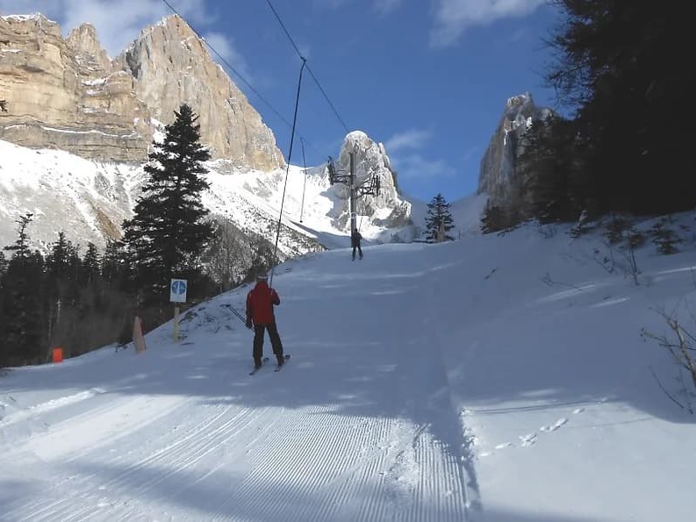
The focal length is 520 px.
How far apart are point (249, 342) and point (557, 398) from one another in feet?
24.3

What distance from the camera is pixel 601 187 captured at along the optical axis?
12007mm

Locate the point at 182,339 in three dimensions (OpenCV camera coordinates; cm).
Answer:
(-410, 194, 1266)

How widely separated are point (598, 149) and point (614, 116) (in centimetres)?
92

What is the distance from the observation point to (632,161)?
11222 millimetres

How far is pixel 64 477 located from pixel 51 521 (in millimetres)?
822

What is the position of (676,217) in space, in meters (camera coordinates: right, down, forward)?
(6.03, -0.81, 9.86)

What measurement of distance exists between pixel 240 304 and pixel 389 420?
33.0ft

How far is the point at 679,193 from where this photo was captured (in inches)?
425

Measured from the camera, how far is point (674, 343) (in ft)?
16.3

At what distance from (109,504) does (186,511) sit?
0.58m

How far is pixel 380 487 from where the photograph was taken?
3.82m

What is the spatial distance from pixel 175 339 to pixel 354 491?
31.5 feet

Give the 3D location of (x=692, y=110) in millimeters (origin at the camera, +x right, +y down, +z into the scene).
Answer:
(6138, -2679, 9564)

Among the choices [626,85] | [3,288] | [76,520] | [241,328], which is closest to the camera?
[76,520]

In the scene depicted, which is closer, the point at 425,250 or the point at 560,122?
the point at 560,122

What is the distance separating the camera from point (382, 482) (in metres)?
3.92

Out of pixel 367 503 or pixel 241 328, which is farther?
pixel 241 328

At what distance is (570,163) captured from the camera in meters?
14.2

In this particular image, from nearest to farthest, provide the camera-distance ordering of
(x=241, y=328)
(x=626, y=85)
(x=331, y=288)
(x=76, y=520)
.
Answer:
1. (x=76, y=520)
2. (x=626, y=85)
3. (x=241, y=328)
4. (x=331, y=288)

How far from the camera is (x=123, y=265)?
25382 mm

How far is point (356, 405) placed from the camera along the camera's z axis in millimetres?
6086

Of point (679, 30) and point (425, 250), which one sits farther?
point (425, 250)
